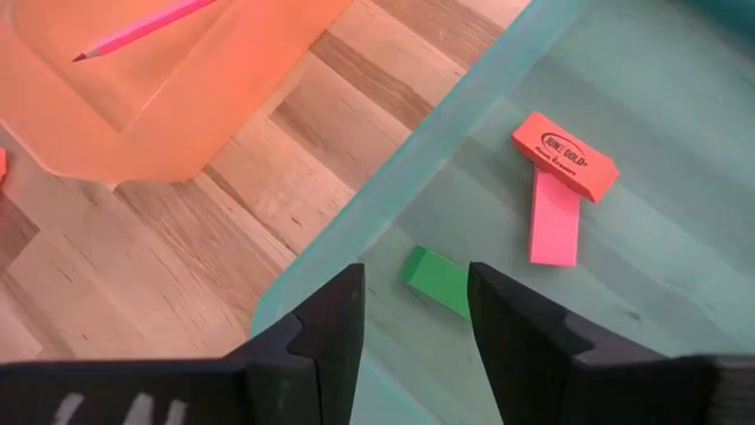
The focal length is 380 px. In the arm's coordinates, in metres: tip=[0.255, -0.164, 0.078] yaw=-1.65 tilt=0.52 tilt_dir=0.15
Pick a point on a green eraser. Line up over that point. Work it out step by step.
Green eraser: at (431, 273)
Spot straight below the gripper: (427, 275)
Offset right in the image ≈ 0.002 m
Offset up in the image ≈ 0.001 m
Image right, in the arm's axes = (cos(yaw), sin(yaw)) = (cos(-1.65), sin(-1.65)) = (-0.079, -0.997)
Image up, in the arm's axes = (-sin(yaw), cos(yaw)) = (0.997, -0.079)
Move = offset right × image right + offset up × image up = 0.002 × (-0.079, -0.997) + 0.001 × (0.997, -0.079) = (0.001, -0.002) m
New position = tip + move = (0.255, -0.164) + (0.001, -0.002) = (0.256, -0.166) m
Length of the move = √(0.001² + (-0.002)²) = 0.002 m
Lined up before the move (within 0.02 m)? 0.002 < 0.02, so yes
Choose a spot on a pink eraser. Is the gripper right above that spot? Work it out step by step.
Pink eraser: at (555, 224)
Spot straight below the gripper: (427, 275)
Offset right in the image ≈ 0.062 m
Offset up in the image ≈ 0.024 m
Image right, in the arm's axes = (cos(yaw), sin(yaw)) = (cos(-1.65), sin(-1.65)) = (-0.079, -0.997)
Image up, in the arm's axes = (-sin(yaw), cos(yaw)) = (0.997, -0.079)
Move = offset right × image right + offset up × image up = 0.062 × (-0.079, -0.997) + 0.024 × (0.997, -0.079) = (0.019, -0.064) m
New position = tip + move = (0.255, -0.164) + (0.019, -0.064) = (0.274, -0.228) m
Length of the move = √(0.019² + (-0.064)²) = 0.067 m
Lined up (within 0.02 m)? 0.067 ≥ 0.02, so no
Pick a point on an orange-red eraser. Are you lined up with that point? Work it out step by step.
Orange-red eraser: at (585, 170)
Spot straight below the gripper: (427, 275)
Offset right in the image ≈ 0.075 m
Offset up in the image ≈ 0.048 m
Image right, in the arm's axes = (cos(yaw), sin(yaw)) = (cos(-1.65), sin(-1.65)) = (-0.079, -0.997)
Image up, in the arm's axes = (-sin(yaw), cos(yaw)) = (0.997, -0.079)
Move = offset right × image right + offset up × image up = 0.075 × (-0.079, -0.997) + 0.048 × (0.997, -0.079) = (0.042, -0.079) m
New position = tip + move = (0.255, -0.164) + (0.042, -0.079) = (0.297, -0.243) m
Length of the move = √(0.042² + (-0.079)²) = 0.089 m
Lined up (within 0.02 m)? 0.089 ≥ 0.02, so no
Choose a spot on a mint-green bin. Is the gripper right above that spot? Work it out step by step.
Mint-green bin: at (632, 69)
Spot straight below the gripper: (427, 275)
Offset right in the image ≈ 0.107 m
Offset up in the image ≈ 0.104 m
Image right, in the arm's axes = (cos(yaw), sin(yaw)) = (cos(-1.65), sin(-1.65)) = (-0.079, -0.997)
Image up, in the arm's axes = (-sin(yaw), cos(yaw)) = (0.997, -0.079)
Move = offset right × image right + offset up × image up = 0.107 × (-0.079, -0.997) + 0.104 × (0.997, -0.079) = (0.095, -0.115) m
New position = tip + move = (0.255, -0.164) + (0.095, -0.115) = (0.350, -0.279) m
Length of the move = √(0.095² + (-0.115)²) = 0.149 m
Lined up (within 0.02 m)? 0.149 ≥ 0.02, so no
